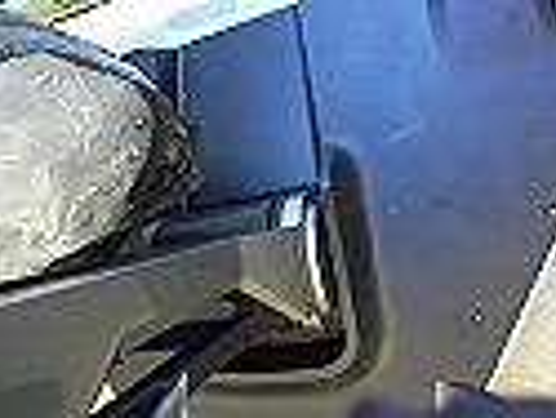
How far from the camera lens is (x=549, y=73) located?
0.365 m

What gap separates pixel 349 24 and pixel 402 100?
0.105 m

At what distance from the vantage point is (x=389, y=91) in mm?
402

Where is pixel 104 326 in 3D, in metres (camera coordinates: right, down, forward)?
(-0.069, 0.047, 0.157)

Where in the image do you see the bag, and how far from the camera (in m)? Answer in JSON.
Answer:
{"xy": [20, 157], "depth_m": 0.222}

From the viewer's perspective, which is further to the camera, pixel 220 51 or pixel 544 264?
pixel 220 51

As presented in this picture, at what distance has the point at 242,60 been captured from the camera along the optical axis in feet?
1.553

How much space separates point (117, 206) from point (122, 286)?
0.137 metres

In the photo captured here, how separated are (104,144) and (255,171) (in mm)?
186

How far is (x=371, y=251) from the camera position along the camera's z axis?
1.225ft

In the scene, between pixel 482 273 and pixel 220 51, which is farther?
pixel 220 51

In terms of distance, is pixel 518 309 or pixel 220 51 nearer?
pixel 518 309

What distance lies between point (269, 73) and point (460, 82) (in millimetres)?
196

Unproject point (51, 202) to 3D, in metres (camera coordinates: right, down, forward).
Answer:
(-0.141, -0.004, 0.242)

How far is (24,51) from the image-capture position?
21.6 cm

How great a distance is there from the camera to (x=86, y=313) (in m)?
0.149

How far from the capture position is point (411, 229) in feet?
1.216

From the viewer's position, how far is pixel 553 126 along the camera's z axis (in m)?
0.357
